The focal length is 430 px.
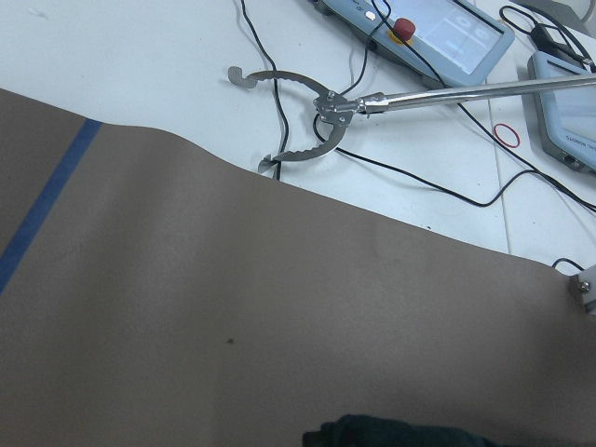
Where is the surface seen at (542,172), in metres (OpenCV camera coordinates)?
(0.324, -0.071, 0.575)

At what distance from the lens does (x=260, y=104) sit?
0.485m

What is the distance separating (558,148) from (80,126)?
58.8 centimetres

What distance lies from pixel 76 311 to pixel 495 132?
56.2 cm

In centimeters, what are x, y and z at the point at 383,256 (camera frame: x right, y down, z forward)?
(5.8, 2.1, 29.5)

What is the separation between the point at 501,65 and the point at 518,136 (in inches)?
6.09

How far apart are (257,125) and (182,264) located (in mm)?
256

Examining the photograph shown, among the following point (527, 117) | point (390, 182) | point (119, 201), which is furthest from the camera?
point (527, 117)

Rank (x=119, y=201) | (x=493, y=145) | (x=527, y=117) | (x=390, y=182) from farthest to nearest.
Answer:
(x=527, y=117) > (x=493, y=145) > (x=390, y=182) > (x=119, y=201)

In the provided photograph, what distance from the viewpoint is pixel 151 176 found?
0.892 feet

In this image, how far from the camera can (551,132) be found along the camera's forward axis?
1.938 ft

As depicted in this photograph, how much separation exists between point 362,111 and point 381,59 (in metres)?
0.152

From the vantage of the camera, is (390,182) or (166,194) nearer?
(166,194)

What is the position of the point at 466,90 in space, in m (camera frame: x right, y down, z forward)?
(0.210, -0.169, 0.542)

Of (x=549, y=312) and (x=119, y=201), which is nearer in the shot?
(x=119, y=201)

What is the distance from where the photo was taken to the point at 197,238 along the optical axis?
260 mm

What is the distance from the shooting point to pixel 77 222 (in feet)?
0.799

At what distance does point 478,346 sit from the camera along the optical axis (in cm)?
28.1

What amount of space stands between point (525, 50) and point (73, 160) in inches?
29.79

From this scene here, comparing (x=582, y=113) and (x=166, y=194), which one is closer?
(x=166, y=194)

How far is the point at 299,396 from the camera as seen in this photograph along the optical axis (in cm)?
23.1

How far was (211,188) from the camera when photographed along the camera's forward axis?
281mm

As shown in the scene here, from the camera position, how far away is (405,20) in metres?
0.573
